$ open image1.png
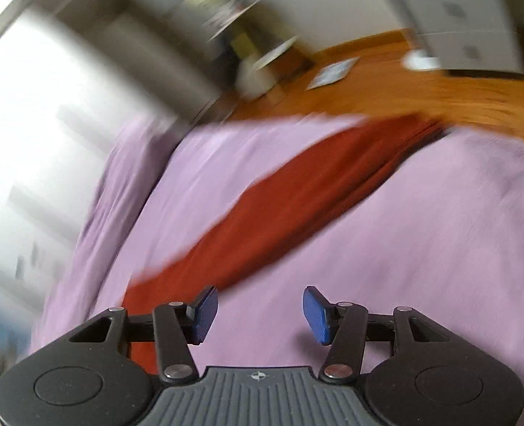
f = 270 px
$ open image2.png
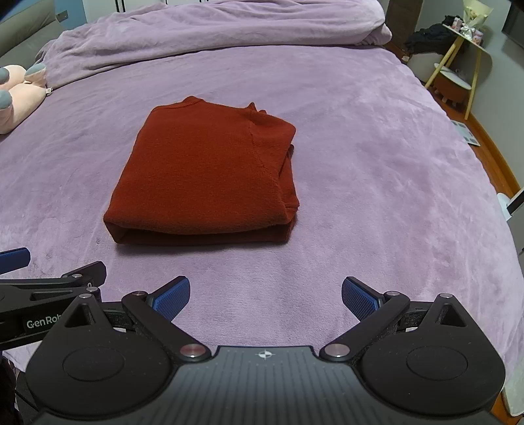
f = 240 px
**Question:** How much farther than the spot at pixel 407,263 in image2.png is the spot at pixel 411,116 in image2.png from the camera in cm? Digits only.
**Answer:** 18.0

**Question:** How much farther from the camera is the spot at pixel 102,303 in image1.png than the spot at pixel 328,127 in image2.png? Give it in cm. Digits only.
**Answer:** 28.7

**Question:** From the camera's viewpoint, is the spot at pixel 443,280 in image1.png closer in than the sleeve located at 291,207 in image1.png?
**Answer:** Yes

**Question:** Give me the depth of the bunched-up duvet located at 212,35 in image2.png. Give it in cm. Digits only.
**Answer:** 58.8

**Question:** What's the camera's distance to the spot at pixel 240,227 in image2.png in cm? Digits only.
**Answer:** 25.9

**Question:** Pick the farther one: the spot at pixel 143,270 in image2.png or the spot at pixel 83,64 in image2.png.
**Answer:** spot at pixel 83,64 in image2.png

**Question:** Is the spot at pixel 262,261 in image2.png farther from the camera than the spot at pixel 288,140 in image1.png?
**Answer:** No

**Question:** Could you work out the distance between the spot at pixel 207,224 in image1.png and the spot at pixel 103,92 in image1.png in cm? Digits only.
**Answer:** 211.9

